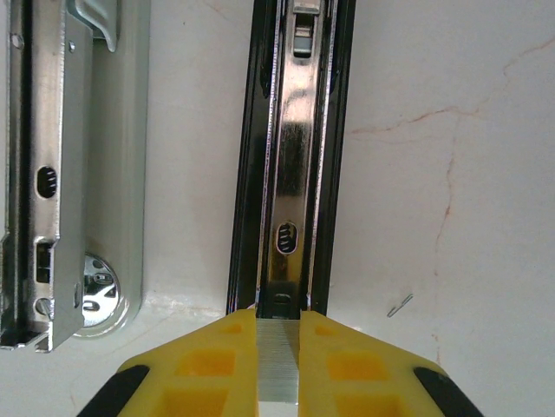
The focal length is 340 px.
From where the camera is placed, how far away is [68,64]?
9.1cm

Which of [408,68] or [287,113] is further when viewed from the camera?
[408,68]

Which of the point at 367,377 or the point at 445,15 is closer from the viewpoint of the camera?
the point at 367,377

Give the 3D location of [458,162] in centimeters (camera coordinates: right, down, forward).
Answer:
(6.4, -1.6, 11.8)

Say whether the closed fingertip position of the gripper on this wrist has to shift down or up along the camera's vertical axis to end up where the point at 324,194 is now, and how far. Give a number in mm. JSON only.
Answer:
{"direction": "up", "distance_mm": 38}

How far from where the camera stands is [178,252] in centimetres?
12.7

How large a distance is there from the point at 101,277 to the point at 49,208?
0.110 feet

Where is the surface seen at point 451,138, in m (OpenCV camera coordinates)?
(0.061, -0.024, 0.117)

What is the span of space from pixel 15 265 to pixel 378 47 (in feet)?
0.425

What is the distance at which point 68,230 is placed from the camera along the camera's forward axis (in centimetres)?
9.9

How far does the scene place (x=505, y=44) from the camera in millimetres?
112

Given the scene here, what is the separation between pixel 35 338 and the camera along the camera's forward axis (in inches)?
3.74

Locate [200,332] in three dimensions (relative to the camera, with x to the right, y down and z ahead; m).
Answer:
(-0.017, 0.028, 0.078)

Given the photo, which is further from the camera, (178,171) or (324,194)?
(178,171)

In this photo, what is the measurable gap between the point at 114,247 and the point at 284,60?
8.5 centimetres

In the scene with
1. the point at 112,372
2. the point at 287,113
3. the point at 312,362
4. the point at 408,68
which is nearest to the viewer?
the point at 312,362

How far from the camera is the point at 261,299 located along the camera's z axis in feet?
0.319

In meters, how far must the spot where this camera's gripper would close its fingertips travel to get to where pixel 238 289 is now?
0.019

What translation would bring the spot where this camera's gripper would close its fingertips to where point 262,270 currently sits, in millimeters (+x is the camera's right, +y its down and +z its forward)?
(-5, -16, 3)

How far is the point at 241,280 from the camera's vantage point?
0.104m

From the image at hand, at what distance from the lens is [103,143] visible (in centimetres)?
11.2

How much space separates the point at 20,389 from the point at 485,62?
0.214 meters

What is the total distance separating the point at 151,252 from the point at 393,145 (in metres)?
0.096

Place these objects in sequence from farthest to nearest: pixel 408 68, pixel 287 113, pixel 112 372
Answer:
pixel 112 372
pixel 408 68
pixel 287 113

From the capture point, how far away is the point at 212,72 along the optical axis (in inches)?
4.62

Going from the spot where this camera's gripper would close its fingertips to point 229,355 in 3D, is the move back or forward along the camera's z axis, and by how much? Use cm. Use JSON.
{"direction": "back", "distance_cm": 2.4}

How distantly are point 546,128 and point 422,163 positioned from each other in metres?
0.043
